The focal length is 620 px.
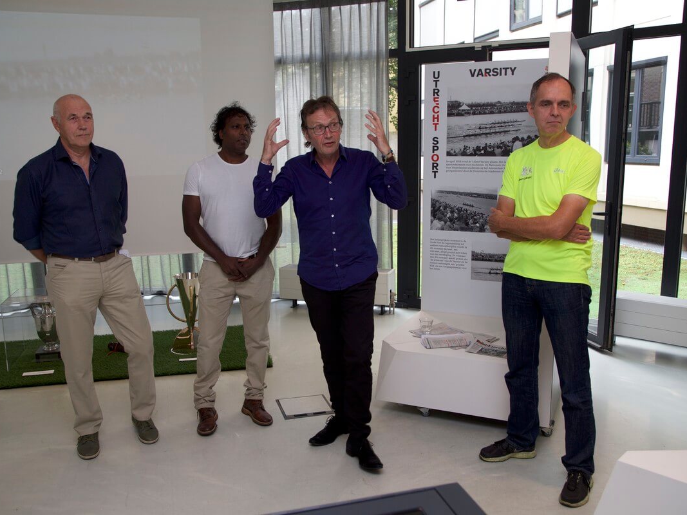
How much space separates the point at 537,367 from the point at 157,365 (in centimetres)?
259

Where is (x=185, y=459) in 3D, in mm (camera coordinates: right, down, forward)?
(-755, 966, 2938)

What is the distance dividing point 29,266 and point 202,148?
2234 mm

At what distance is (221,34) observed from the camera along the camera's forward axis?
4723mm

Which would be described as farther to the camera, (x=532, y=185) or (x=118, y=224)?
(x=118, y=224)

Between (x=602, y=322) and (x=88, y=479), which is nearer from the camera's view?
(x=88, y=479)

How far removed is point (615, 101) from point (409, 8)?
1952mm

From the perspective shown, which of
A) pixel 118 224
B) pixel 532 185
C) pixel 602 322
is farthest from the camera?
pixel 602 322

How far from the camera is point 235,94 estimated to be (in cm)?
477

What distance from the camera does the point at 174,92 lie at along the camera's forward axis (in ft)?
15.5

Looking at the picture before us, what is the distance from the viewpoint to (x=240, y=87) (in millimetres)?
4776

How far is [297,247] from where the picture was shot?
6.01 m

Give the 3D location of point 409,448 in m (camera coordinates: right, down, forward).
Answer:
(0.32, 0.92, 2.98)

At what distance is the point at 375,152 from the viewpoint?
18.3ft

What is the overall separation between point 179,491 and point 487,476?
1341mm

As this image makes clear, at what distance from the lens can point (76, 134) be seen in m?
2.76

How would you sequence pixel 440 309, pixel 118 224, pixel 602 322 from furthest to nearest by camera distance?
1. pixel 602 322
2. pixel 440 309
3. pixel 118 224

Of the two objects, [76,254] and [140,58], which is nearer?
[76,254]

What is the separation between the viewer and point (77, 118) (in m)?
2.76

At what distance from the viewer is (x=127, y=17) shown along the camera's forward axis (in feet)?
15.1

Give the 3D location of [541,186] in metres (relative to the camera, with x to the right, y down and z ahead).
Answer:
(0.80, -0.29, 2.49)

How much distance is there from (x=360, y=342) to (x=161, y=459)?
1143mm

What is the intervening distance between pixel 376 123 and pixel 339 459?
155 cm
